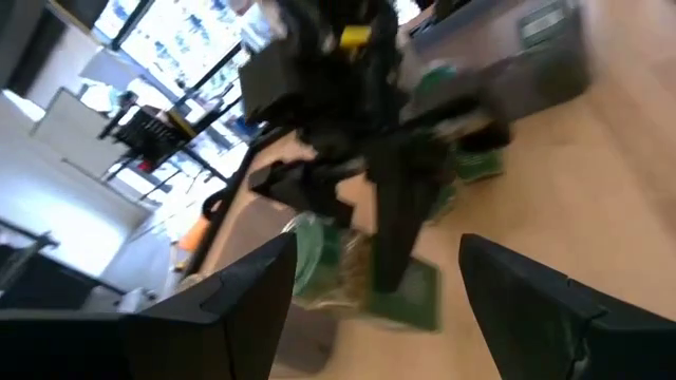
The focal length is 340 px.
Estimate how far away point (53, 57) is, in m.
2.75
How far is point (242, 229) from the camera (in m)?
0.44
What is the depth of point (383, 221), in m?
0.17
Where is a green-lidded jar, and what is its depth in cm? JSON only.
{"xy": [334, 268], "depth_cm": 15.6}
